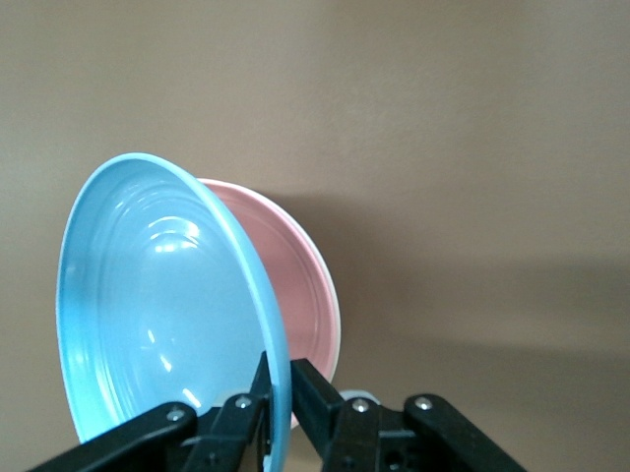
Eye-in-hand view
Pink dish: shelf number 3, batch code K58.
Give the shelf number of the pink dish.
The pink dish's shelf number is 3.
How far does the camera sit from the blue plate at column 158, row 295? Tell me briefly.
I'd say 20.3 cm.
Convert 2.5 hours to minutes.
150 minutes
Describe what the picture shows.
A black gripper is at the rim of a shiny light blue dish, with a pink dish behind it and a plain brownish surface in the background.
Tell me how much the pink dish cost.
I can't tell the pink dish's price from a photo.
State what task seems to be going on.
The gripper seems to be picking up or moving a blue dish.
